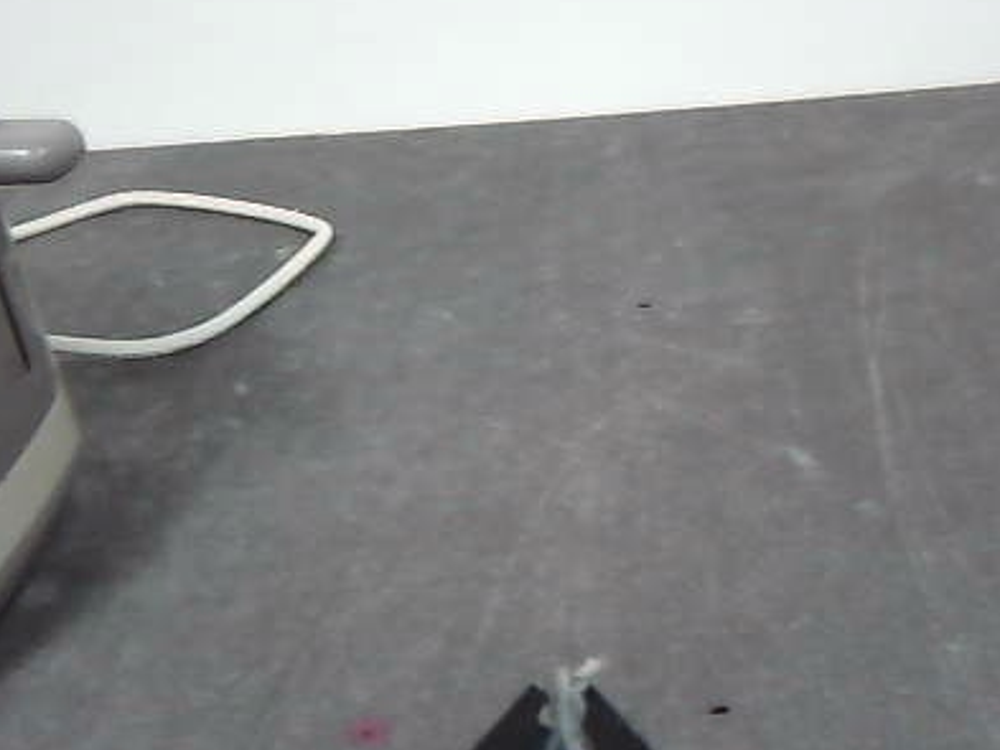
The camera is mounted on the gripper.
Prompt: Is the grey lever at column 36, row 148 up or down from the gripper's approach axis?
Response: You'd move up.

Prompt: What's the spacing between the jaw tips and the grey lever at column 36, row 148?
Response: That's about 0.246 meters.

